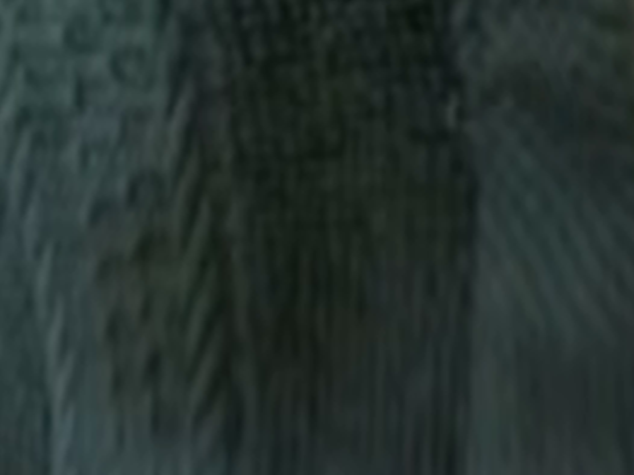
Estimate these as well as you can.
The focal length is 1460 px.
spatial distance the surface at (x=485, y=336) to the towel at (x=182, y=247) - 2.9 cm
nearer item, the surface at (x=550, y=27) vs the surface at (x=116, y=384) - the surface at (x=550, y=27)
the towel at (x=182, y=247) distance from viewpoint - 13.4 cm
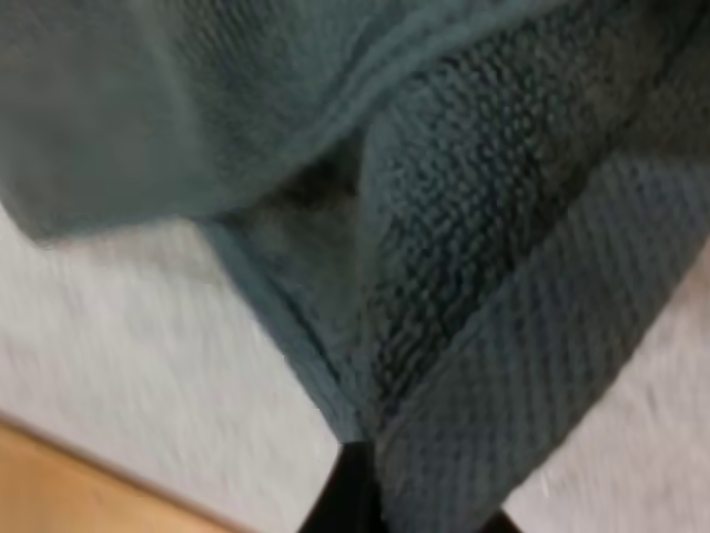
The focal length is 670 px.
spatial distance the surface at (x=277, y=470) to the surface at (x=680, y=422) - 14.5 cm
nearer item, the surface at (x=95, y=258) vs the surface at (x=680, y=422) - the surface at (x=680, y=422)
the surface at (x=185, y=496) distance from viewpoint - 29.5 cm
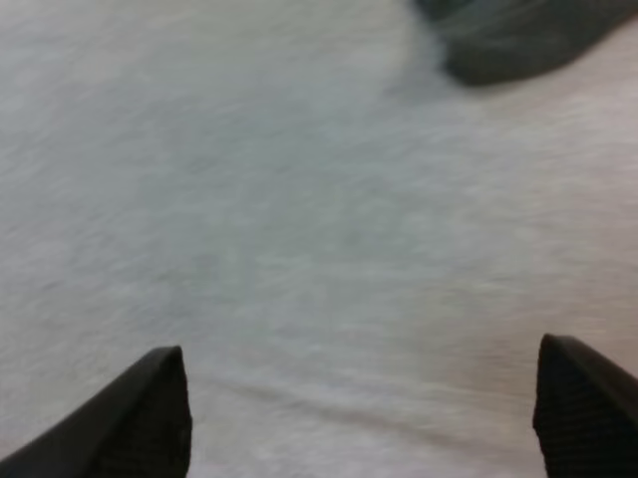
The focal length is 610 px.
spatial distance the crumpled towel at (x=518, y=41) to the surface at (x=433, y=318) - 18.5 cm
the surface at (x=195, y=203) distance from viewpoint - 42.9 cm
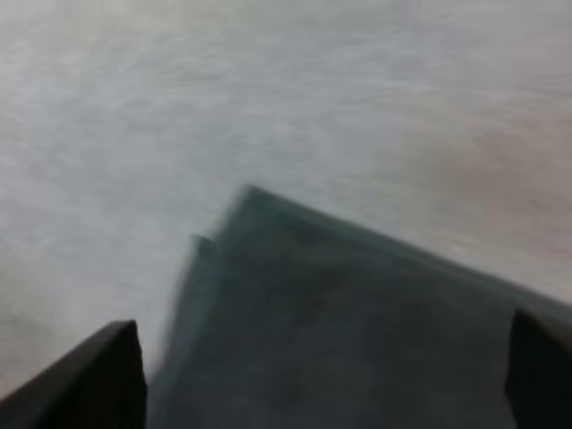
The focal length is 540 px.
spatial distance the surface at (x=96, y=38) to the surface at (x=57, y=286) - 17.6 cm
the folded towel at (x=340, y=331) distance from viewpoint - 29.8 cm
